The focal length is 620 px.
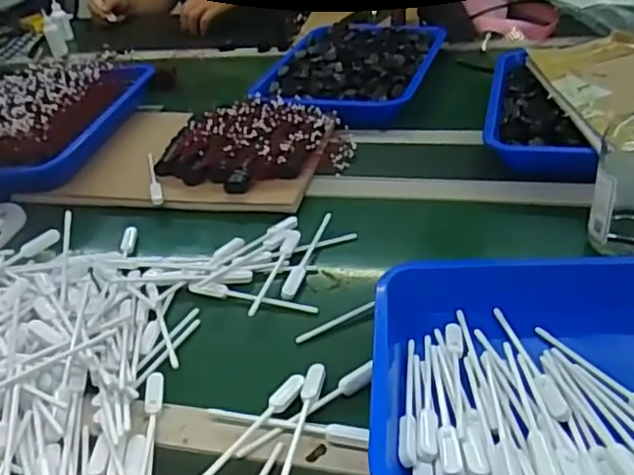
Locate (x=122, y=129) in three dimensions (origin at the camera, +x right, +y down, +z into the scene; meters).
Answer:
(-0.319, -0.178, 1.015)

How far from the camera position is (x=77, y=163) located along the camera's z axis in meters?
0.88

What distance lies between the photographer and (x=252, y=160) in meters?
0.81

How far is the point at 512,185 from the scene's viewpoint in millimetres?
742

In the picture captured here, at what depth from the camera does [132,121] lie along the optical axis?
103.7cm

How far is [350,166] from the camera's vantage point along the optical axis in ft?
2.78

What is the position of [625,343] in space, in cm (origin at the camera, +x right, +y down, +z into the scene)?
(27.7, 9.5, 55.6)

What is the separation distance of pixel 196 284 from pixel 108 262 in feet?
0.38

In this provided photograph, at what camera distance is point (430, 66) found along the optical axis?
104.2 centimetres

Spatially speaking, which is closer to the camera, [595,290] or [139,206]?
[595,290]

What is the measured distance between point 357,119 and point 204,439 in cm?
55.5

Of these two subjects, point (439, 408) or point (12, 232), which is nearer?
point (439, 408)

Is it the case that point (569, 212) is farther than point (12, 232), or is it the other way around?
point (12, 232)

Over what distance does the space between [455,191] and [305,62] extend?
1.445ft

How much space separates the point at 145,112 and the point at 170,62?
0.619 feet

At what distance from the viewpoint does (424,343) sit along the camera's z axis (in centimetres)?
54.8

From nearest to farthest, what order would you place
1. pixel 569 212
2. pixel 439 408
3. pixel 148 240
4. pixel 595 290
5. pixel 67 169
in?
pixel 439 408, pixel 595 290, pixel 569 212, pixel 148 240, pixel 67 169

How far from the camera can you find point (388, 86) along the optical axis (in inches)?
38.32

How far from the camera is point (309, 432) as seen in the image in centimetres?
48.2

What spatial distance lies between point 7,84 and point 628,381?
992 mm

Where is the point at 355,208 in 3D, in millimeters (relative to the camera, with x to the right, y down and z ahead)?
(50, -37, 791)

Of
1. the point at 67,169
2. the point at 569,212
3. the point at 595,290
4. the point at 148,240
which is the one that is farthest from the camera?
the point at 67,169

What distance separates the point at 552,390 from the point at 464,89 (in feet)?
2.07
